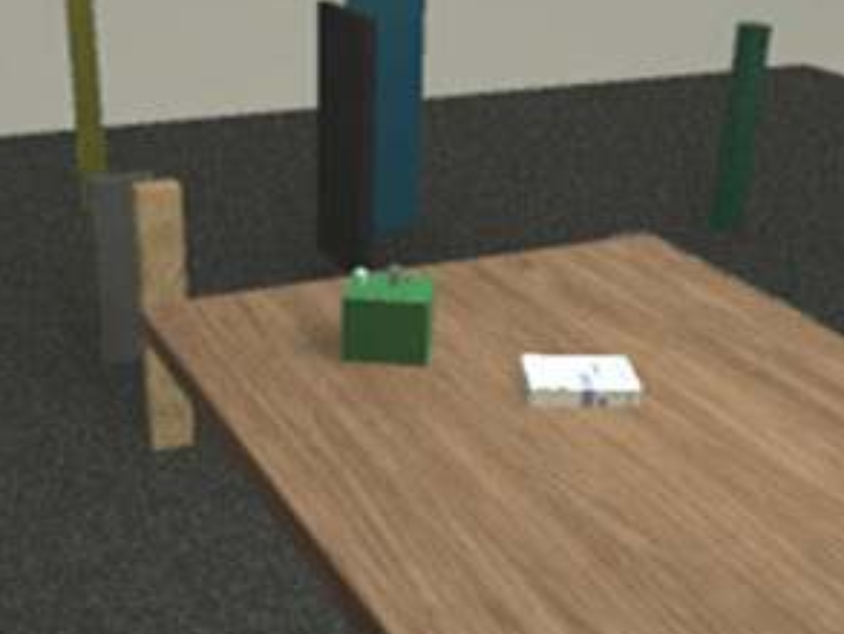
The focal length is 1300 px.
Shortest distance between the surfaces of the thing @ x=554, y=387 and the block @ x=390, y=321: 3.0 inches
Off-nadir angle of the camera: 68 degrees
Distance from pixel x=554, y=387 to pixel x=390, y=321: 5.8 inches
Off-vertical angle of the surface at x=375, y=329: 0 degrees
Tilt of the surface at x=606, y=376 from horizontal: 2 degrees
